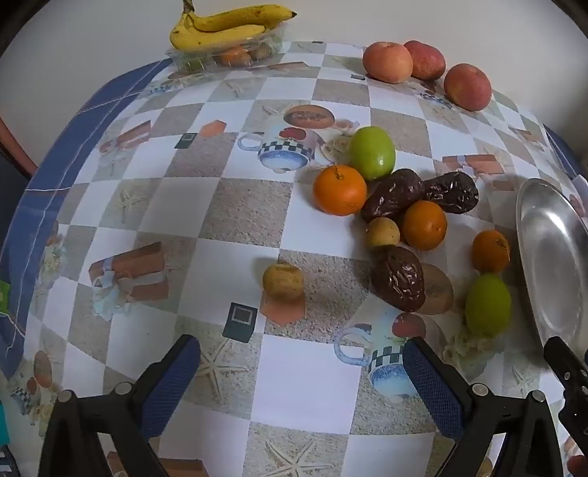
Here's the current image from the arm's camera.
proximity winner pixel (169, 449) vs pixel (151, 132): Pixel (169, 449)
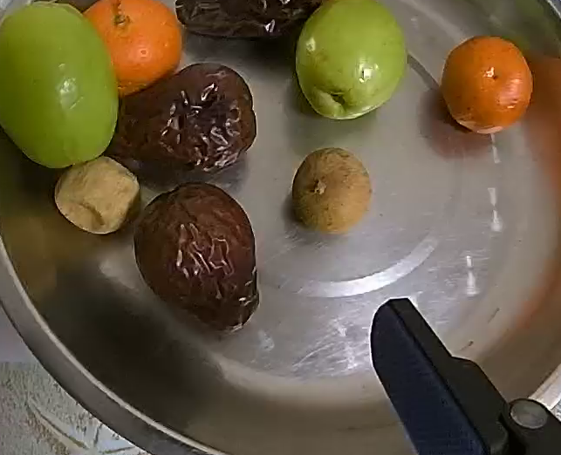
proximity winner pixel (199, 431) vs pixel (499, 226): Pixel (199, 431)
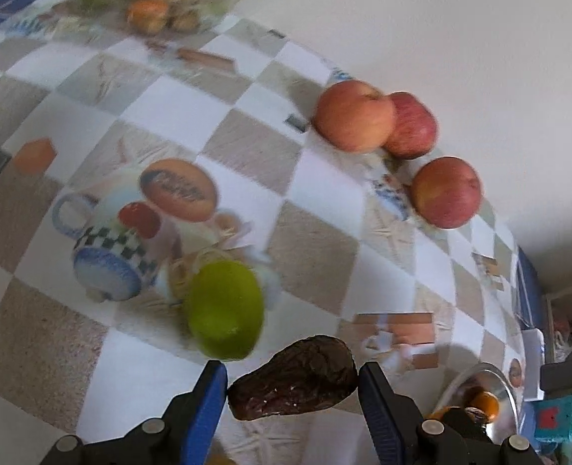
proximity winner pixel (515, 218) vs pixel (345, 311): Pixel (345, 311)
